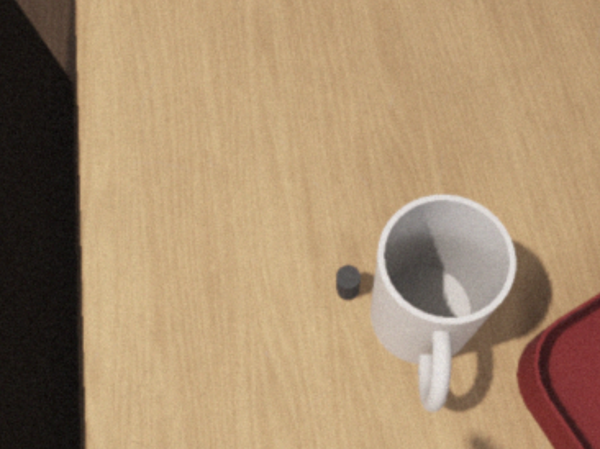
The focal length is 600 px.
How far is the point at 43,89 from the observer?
1.21 meters

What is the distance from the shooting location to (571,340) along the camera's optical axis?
0.38 meters

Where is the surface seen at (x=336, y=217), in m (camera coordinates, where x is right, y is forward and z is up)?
(0.027, 0.432, 0.005)

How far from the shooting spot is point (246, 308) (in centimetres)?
41.0

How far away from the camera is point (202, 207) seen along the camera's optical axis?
1.454 feet

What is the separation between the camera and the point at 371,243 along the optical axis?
0.42 metres

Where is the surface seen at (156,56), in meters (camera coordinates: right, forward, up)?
(-0.113, 0.500, 0.133)

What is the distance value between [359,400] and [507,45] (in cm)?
30.8

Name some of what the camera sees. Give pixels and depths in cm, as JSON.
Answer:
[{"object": "mug", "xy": [441, 279], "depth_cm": 40.3}, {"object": "cap", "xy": [348, 282], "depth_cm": 38.3}]

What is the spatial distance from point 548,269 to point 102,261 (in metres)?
0.31

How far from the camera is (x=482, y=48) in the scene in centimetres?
48.3

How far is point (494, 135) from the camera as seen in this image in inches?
17.72

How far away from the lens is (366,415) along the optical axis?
1.231ft
